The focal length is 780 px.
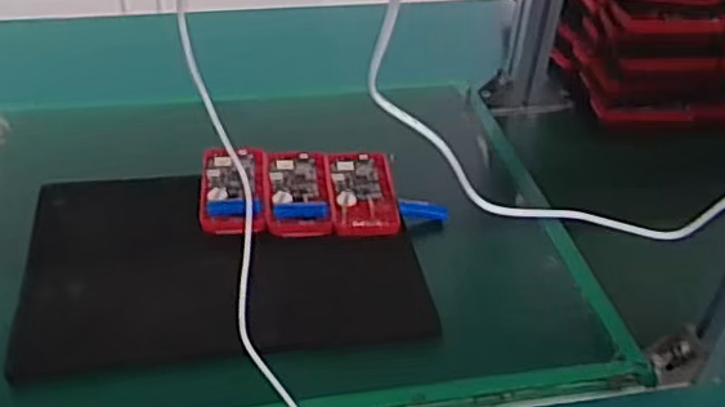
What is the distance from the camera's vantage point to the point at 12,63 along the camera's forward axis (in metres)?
1.53

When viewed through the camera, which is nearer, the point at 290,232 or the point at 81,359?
the point at 81,359

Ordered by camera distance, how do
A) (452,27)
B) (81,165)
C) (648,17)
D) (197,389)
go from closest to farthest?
(197,389), (81,165), (648,17), (452,27)

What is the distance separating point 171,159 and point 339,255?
21.4 centimetres

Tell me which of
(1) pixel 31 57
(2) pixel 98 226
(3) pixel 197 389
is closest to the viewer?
(3) pixel 197 389

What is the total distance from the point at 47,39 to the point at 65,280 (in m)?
1.02

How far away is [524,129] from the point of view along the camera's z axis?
3.397 ft

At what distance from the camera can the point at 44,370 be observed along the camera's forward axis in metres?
0.60

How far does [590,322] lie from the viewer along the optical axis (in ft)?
2.25

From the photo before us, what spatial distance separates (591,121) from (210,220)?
52.2 cm

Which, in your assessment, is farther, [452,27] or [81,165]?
[452,27]

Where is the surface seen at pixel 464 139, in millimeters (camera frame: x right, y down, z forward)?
(119, -74, 932)

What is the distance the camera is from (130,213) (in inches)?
29.00

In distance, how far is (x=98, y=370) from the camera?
0.61m

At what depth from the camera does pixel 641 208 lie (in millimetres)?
982

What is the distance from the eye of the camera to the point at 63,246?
2.281ft

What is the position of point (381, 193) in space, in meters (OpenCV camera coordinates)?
(0.019, -0.009, 0.775)

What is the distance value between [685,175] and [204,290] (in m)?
0.59

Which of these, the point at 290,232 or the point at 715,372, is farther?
the point at 290,232

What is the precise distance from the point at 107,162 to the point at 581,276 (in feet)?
1.58

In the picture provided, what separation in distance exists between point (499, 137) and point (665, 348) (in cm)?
34.3

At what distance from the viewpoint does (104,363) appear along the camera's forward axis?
2.026 feet

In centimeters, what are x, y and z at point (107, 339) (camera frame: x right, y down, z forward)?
(-20.9, 11.2, 63.2)
